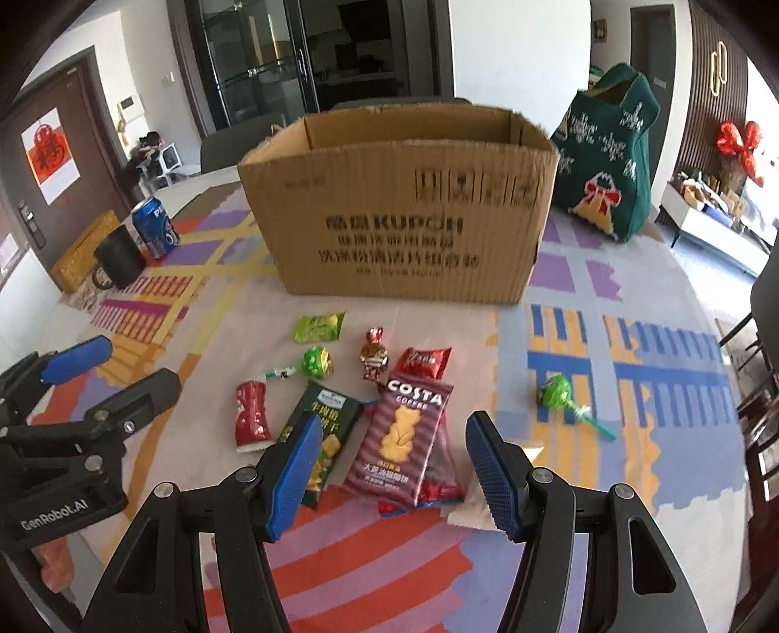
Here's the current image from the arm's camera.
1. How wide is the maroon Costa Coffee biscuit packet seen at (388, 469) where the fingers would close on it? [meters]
roughly 0.041 meters
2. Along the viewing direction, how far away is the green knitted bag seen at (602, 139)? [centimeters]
roughly 23.8 centimeters
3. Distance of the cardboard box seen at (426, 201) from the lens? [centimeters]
roughly 18.7 centimeters
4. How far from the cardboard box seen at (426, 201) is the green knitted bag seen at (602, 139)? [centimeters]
roughly 27.8 centimeters
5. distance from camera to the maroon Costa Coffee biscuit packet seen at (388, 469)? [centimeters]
roughly 16.3 centimeters
